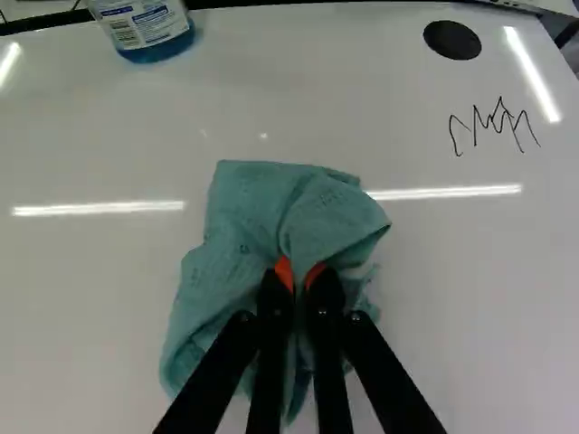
<question>please estimate depth for the point at 461,277
A rough figure will do.</question>
<answer>219 mm</answer>
<question>distance from the point at 341,193 to the towel at 245,218? A rough figure will do.</question>
<answer>85 mm</answer>
